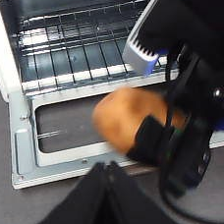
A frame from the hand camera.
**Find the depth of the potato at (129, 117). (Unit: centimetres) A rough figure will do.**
37 centimetres

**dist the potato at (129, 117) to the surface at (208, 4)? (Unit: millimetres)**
119 millimetres

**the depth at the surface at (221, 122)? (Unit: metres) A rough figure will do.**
0.35 metres

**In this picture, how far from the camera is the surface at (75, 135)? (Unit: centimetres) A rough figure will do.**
62 centimetres

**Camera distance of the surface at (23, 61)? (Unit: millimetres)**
662 millimetres

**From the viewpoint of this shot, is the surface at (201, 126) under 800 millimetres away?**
Yes

